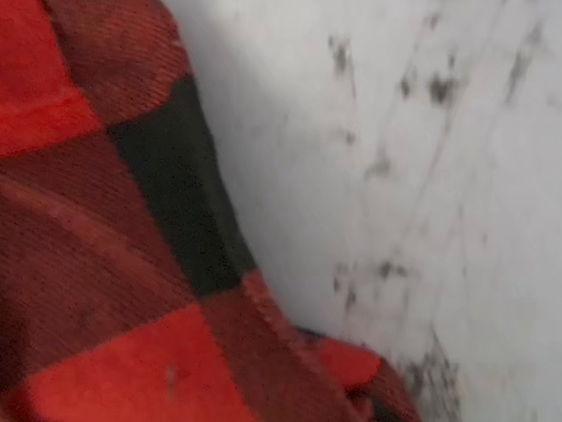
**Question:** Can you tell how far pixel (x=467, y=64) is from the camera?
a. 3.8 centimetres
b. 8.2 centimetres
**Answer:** b

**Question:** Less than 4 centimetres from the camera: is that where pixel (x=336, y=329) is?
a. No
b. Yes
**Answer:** a

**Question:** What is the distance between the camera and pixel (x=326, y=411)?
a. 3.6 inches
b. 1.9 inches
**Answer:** a

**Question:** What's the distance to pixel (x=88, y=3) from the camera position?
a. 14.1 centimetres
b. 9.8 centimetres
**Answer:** b

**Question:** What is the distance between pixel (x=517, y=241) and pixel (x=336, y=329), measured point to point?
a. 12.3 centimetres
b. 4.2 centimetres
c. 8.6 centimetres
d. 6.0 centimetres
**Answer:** b

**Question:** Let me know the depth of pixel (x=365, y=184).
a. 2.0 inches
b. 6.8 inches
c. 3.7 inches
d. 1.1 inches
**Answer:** c

